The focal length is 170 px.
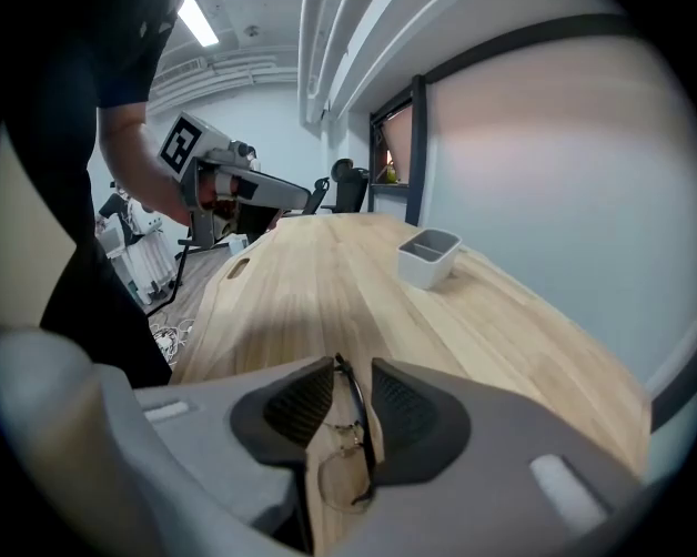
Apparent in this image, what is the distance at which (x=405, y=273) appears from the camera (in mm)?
328

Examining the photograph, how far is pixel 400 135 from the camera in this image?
1.25 metres

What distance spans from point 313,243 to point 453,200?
0.92 meters

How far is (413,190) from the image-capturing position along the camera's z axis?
1.10 m

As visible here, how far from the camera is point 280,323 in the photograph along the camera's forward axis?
9.46 inches

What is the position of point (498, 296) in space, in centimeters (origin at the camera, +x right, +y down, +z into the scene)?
(31.4, 4.0, 27.8)

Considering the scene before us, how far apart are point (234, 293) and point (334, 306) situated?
8.24 inches

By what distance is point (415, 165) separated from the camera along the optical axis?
3.316 feet

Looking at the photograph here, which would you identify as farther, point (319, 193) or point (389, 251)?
point (319, 193)

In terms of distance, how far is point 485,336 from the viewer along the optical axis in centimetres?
20.1

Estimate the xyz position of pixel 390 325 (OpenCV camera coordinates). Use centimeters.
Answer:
(6.0, 6.9, 23.6)

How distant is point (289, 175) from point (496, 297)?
288.2cm

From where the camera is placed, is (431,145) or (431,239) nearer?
(431,239)

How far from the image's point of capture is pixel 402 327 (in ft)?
0.76

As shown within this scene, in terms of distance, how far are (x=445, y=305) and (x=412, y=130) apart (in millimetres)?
1335

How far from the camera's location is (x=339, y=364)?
18.4 cm
